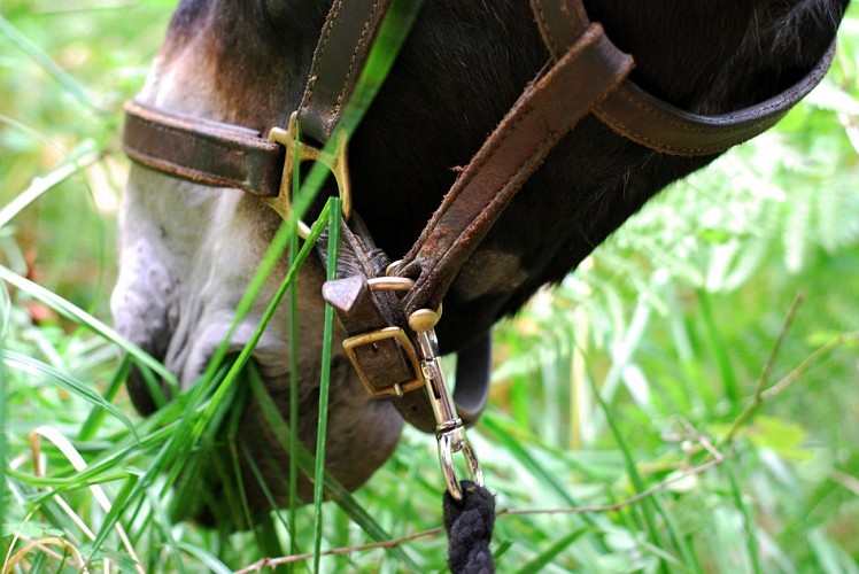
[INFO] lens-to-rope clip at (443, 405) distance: 0.70 meters
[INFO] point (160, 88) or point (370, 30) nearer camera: point (370, 30)
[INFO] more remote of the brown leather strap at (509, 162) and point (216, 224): point (216, 224)
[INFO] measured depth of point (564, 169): 0.68 meters
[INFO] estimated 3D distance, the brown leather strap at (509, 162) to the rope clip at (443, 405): 0.13 meters
